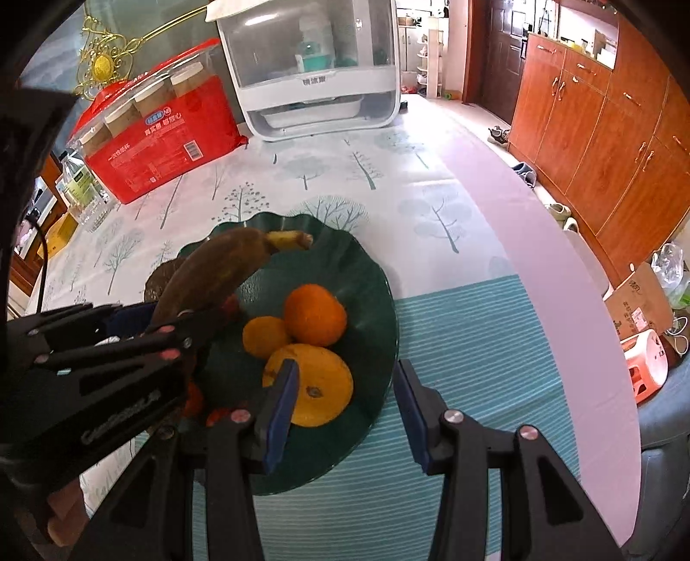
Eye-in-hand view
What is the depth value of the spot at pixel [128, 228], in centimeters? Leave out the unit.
32.4
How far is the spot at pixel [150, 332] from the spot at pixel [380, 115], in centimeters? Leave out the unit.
42.5
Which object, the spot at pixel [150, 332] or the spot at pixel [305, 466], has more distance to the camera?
spot at pixel [305, 466]
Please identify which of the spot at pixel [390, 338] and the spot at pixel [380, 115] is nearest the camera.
spot at pixel [390, 338]
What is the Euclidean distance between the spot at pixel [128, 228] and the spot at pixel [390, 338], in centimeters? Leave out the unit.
45.0
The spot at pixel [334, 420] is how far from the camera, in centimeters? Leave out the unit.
15.3
